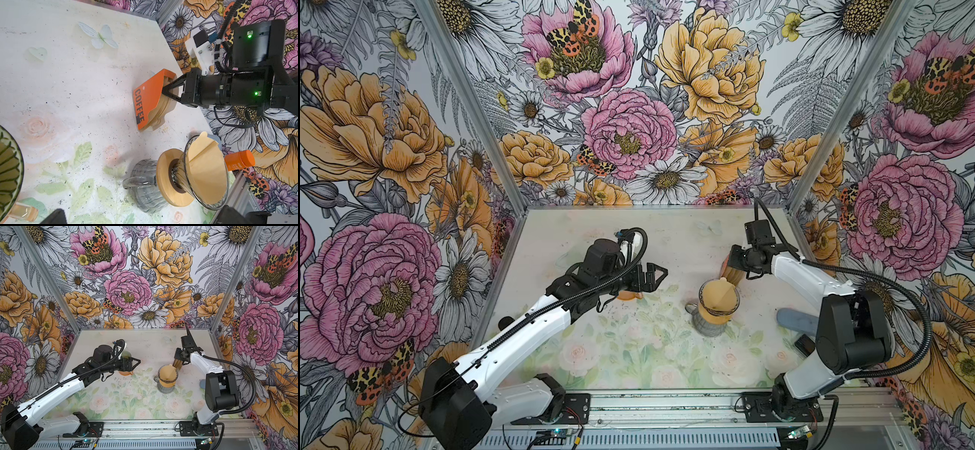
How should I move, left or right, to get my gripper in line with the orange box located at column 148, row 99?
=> right
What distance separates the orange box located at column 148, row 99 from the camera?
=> 0.421 m
